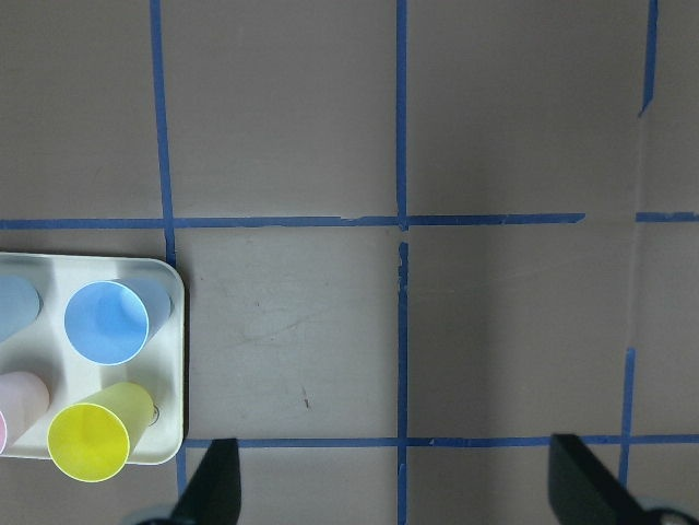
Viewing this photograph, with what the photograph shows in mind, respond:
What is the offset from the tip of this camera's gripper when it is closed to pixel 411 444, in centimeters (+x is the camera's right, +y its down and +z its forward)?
(5.1, 13.7, 38.9)

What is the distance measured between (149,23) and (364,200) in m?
0.272

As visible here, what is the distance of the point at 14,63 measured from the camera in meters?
0.501

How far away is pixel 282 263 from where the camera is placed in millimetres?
524

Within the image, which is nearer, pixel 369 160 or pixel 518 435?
pixel 369 160

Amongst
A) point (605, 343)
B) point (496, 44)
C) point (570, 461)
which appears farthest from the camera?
point (605, 343)

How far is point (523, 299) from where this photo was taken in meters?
0.527

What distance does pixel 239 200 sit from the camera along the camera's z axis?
0.517m

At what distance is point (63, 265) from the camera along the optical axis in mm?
524

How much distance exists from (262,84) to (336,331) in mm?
261

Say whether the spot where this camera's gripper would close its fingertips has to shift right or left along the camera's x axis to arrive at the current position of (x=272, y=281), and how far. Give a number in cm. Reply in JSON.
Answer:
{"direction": "left", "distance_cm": 9.6}

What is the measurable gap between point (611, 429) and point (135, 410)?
1.624 feet

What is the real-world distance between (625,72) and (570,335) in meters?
0.268

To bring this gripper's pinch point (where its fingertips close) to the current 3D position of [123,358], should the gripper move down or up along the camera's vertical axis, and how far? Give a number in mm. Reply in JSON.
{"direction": "down", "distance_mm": 27}

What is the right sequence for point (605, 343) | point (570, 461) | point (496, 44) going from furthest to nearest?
point (605, 343) → point (496, 44) → point (570, 461)

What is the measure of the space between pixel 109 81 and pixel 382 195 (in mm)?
294

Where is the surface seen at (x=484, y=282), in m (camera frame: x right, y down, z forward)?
(0.137, 0.019, 0.526)

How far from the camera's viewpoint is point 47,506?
0.561 meters

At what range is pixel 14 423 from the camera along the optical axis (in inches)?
18.54

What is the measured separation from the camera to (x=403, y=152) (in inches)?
20.04

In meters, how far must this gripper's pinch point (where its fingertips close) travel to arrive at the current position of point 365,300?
0.369

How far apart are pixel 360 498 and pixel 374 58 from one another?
463 millimetres

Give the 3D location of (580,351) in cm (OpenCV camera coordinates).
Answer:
(24.0, 9.2, 53.4)

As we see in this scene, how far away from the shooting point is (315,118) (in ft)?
1.658

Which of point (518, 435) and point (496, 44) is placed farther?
point (518, 435)

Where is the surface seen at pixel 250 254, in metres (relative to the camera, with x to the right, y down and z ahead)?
(-0.105, -0.011, 0.523)

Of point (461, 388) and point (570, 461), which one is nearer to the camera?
point (570, 461)
